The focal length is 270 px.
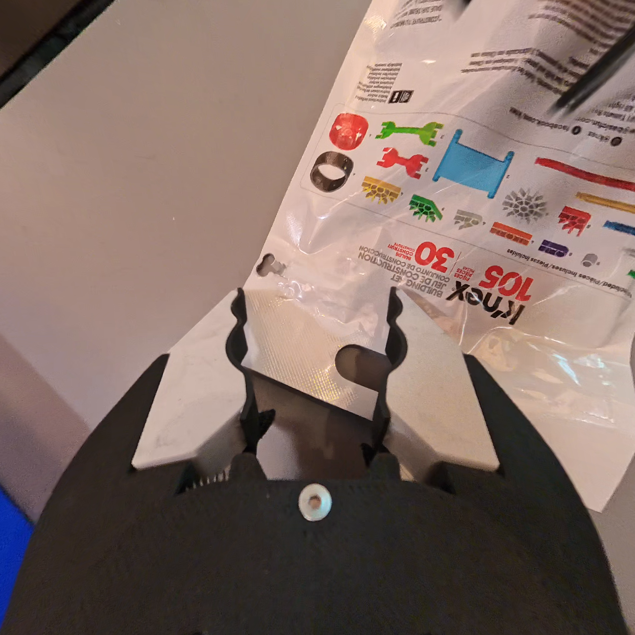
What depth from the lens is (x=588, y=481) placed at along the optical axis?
0.135m

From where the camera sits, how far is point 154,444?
62 mm

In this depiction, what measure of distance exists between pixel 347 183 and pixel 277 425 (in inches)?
5.58

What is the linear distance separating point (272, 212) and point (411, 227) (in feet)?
0.270

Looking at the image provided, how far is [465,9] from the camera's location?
4.94 inches

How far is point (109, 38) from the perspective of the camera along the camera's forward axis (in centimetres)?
18.5

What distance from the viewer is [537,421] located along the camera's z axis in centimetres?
14.0

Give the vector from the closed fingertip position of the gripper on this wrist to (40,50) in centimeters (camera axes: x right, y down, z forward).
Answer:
(-19.8, -17.6, 3.9)

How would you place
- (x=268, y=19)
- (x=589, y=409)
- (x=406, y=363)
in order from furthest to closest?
(x=268, y=19), (x=589, y=409), (x=406, y=363)

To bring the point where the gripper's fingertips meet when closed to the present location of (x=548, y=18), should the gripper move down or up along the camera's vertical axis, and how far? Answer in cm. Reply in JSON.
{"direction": "up", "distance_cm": 11.0}

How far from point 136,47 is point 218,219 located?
0.462ft

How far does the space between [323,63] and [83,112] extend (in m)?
0.163

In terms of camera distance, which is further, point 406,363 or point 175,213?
point 175,213

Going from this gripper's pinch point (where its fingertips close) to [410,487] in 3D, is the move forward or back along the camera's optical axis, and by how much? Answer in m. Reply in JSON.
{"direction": "back", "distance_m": 0.101}

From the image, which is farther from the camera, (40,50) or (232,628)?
(40,50)

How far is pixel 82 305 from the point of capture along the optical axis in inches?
6.39

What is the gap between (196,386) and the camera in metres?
0.078

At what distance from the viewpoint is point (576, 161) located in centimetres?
12.4

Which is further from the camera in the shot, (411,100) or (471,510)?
(411,100)

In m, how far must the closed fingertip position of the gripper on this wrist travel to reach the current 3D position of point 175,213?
0.103

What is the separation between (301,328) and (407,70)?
150 mm

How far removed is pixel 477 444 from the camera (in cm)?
6.3

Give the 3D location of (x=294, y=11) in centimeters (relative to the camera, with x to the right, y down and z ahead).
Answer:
(-1.6, -20.5, 17.9)

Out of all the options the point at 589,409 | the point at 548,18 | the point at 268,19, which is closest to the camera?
the point at 548,18

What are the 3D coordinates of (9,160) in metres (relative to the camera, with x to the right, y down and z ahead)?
(-0.205, -0.105, 0.177)

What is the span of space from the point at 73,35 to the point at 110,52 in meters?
0.041

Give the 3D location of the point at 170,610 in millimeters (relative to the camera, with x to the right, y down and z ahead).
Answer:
(-21, 42, 38)
